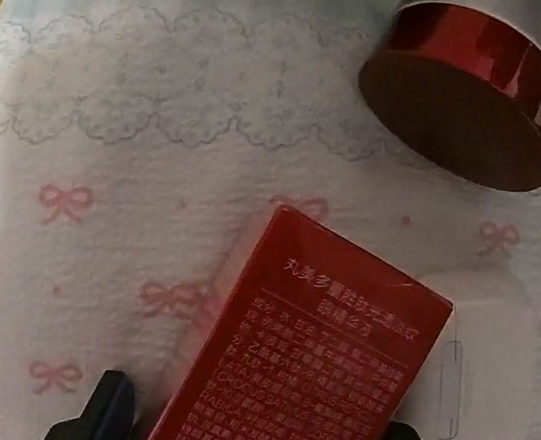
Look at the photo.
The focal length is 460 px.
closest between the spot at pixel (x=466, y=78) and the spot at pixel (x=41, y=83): The spot at pixel (x=466, y=78)
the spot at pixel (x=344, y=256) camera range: 8 cm
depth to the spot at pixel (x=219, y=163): 11 cm
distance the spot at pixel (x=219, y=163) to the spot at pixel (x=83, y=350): 6 cm
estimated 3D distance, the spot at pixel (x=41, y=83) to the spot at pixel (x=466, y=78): 10 cm
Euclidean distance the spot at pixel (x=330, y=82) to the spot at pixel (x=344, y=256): 5 cm
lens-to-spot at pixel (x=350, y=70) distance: 11 cm
